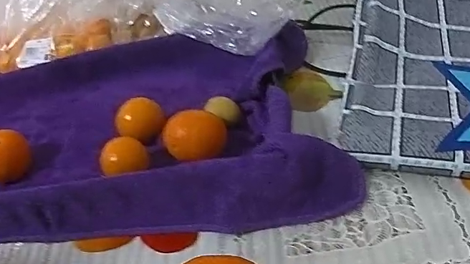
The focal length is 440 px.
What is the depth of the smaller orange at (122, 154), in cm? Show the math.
True size: about 3.2 cm
Endpoints: (99, 158), (147, 151)
Size in the image = sqrt((147 - 99)^2 + (158 - 151)^2) = 49 px
Distance from the camera = focal length * true size / size in the image = 440 * 3.2 / 49 = 28.7 cm
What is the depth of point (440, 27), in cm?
32.4
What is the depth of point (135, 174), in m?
0.245
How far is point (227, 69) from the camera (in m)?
0.370
